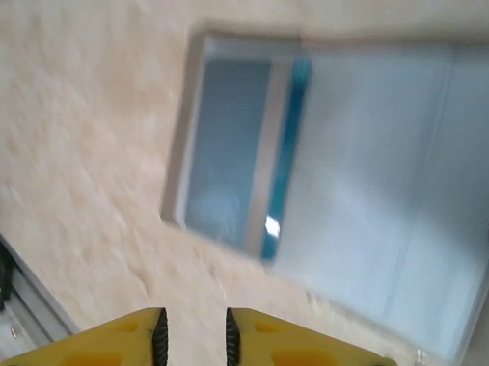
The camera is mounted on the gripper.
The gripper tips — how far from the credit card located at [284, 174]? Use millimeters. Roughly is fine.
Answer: 85
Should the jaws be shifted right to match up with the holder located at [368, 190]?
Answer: yes
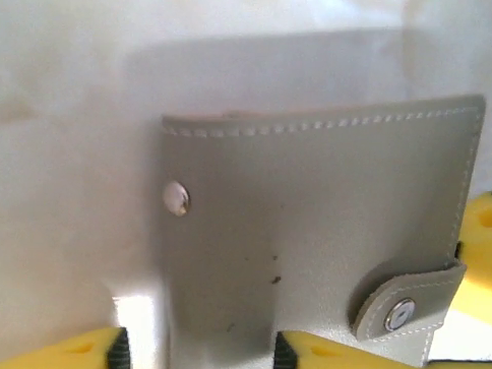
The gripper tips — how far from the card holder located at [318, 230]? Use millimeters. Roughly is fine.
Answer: 38
